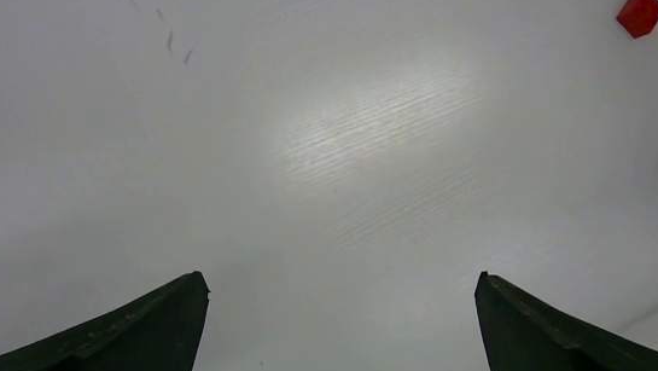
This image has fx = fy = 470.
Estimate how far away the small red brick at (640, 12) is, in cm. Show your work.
Real span ≈ 3.7 cm
Edge pixels: (627, 0), (654, 26)
Span in the image = √((654 - 627)² + (26 - 0)²) = 37 px
Distance = focal length · real span / span in the image = 470 · 3.7 / 37 = 47.0 cm
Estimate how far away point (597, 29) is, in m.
0.471
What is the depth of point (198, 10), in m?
0.371
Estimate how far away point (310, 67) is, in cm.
39.8
